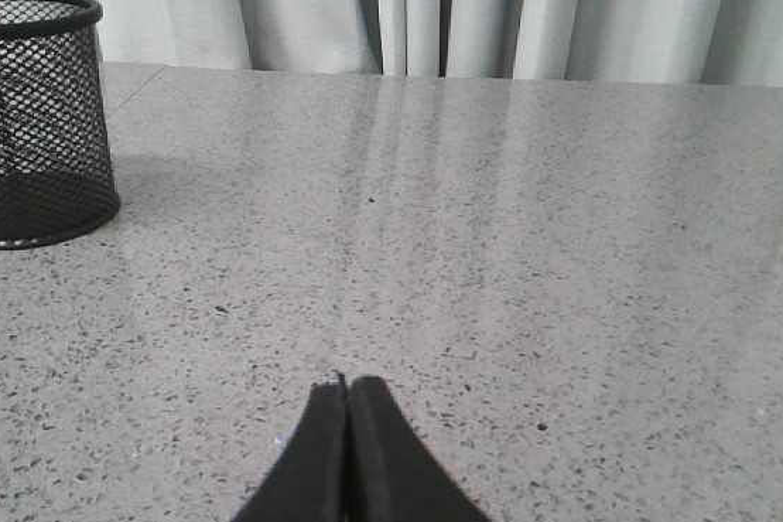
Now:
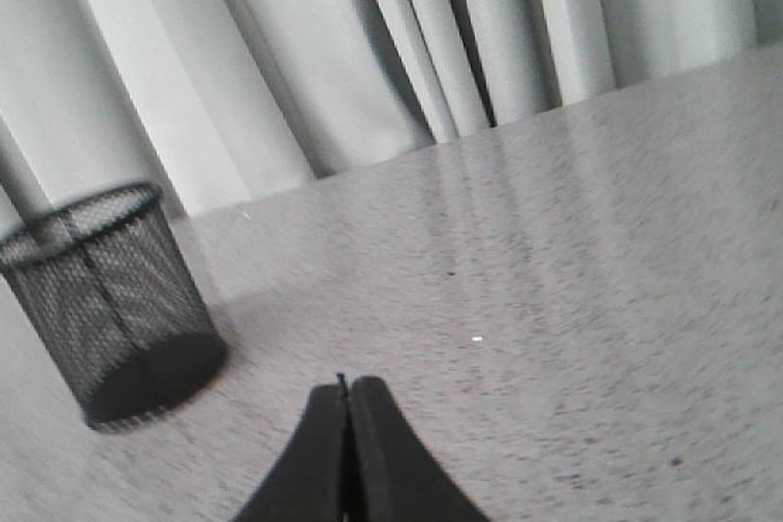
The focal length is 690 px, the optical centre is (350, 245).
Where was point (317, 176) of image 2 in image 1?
[253, 66]
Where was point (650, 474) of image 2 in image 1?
[516, 431]
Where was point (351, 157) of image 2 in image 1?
[294, 59]
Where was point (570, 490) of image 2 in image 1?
[439, 426]
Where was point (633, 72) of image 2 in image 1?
[584, 70]
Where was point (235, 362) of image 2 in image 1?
[122, 217]
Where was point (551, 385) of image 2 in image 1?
[443, 328]
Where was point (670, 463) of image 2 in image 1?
[537, 426]
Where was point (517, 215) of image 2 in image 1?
[447, 165]
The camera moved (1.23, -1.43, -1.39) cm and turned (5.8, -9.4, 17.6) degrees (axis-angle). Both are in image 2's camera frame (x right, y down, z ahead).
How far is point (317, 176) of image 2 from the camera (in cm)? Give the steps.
In image 1: (253, 66)
Lens distortion: small
Corrected for the turn = (253, 66) rotated by (-5.8, 9.4, -17.6) degrees = (329, 159)
Disparity in y = 159 - 176 = -17 px
Pixels from centre = 159 - 245 = -86 px
Depth = (focal length * move down - pixels from centre * move ahead) / disparity = (690 * (-1.43) - (-86) * (-1.39)) / (-17) = (-986.7 - 119.54) / (-17) = -1106.24 / (-17) = 65.1 cm
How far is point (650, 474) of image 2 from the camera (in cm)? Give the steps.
In image 1: (516, 431)
Lens distortion: small
Corrected for the turn = (516, 431) rotated by (-5.8, 9.4, -17.6) degrees = (713, 438)
Disparity in x = 713 - 650 = 63 px
Pixels from centre = 713 - 350 = 363 px
Depth = (focal length * move right - pixels from centre * move ahead) / disparity = (690 * 1.23 - 363 * (-1.39)) / 63 = (848.7 - (-504.57)) / 63 = 1353.27 / 63 = 21.5 cm
